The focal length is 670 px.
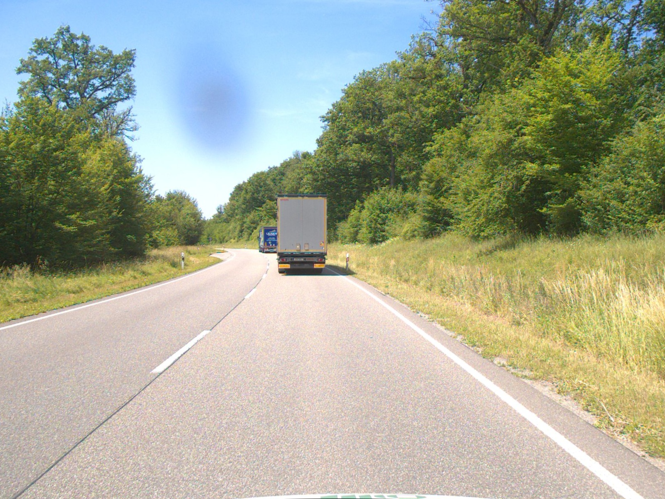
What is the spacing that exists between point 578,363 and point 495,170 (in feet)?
63.5

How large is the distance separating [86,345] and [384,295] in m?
11.8

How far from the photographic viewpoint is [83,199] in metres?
33.3

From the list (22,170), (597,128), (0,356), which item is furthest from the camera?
(22,170)

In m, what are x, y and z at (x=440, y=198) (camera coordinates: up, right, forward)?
(3.40, 7.54, 46.60)

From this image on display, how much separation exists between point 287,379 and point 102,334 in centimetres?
534

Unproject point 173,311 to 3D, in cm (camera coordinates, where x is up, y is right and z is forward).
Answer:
(-141, -379, 1603)

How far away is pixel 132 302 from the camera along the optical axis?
1848 centimetres

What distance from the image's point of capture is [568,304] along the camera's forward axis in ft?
41.1

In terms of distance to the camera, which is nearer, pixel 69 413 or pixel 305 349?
pixel 69 413

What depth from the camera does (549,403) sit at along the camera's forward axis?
6.57 meters

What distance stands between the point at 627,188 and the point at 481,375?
44.2ft

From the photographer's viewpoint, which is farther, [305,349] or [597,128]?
[597,128]

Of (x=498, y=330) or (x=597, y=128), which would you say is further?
(x=597, y=128)

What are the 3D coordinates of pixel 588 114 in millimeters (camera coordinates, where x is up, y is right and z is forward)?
(4694, 9341, 24360)

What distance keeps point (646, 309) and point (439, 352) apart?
3.00m

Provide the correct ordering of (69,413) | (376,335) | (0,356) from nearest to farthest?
(69,413)
(0,356)
(376,335)

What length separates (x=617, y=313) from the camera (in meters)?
10.8

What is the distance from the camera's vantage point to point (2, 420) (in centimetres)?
595

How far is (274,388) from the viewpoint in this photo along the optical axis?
735 cm

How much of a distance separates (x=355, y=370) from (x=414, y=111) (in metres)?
70.2

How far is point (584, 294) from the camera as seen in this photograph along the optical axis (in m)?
12.4

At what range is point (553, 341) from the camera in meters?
11.8
